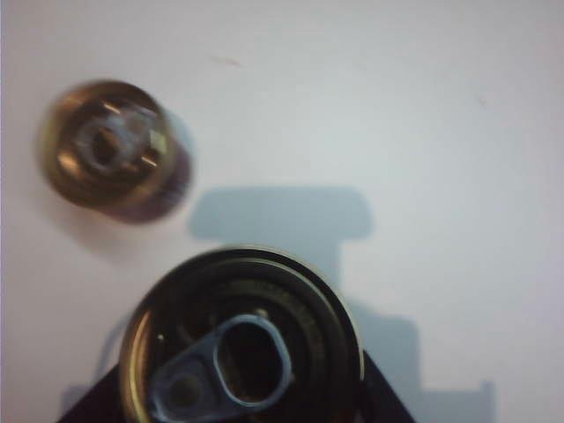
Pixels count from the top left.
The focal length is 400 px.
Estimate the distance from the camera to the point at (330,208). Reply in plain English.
It's about 19.1 centimeters away.
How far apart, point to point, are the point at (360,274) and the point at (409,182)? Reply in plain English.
Around 5.0 centimeters.
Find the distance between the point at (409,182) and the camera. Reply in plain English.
Maybe 19.2 centimeters.
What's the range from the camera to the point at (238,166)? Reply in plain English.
About 19.7 centimeters from the camera.
